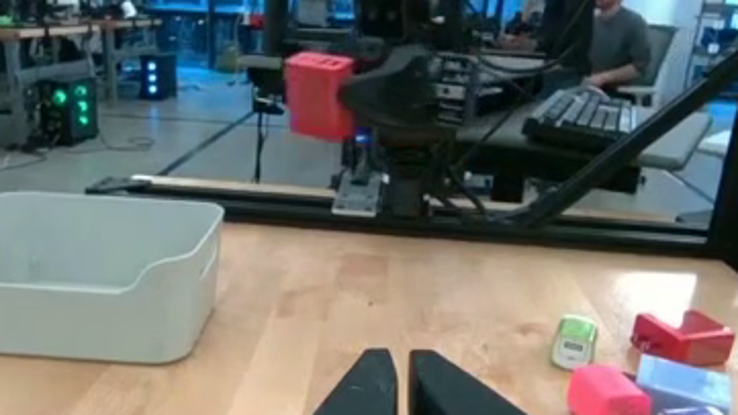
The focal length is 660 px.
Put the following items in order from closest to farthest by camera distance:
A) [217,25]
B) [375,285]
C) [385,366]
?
1. [385,366]
2. [375,285]
3. [217,25]

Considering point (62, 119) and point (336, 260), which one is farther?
point (62, 119)

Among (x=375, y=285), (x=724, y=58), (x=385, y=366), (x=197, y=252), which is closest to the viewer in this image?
(x=385, y=366)

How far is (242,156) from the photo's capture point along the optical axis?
3.466 meters

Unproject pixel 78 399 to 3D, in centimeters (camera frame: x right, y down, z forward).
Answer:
(-19.6, 12.9, 42.8)

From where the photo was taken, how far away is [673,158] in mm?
940

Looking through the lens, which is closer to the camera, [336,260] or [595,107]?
[336,260]

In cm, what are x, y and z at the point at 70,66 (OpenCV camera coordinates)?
(-171.4, -80.6, 376.5)

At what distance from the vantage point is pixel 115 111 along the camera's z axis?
445.6 cm

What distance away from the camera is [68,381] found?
17.61 inches

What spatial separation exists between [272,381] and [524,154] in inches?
26.76

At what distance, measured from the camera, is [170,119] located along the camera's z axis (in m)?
4.244

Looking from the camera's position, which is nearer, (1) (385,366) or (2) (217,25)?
(1) (385,366)

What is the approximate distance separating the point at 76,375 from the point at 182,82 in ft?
14.750

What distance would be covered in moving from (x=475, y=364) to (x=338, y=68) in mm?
253

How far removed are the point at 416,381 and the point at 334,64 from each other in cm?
44.6

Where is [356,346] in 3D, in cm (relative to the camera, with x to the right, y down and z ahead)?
(-1.1, 11.3, 53.3)

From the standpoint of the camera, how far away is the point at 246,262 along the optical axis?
2.225 feet

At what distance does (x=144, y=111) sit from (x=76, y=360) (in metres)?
4.297

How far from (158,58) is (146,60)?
83 millimetres

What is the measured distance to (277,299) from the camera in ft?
1.968

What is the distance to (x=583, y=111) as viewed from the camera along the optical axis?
3.614 ft

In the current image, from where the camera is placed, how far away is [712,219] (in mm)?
786
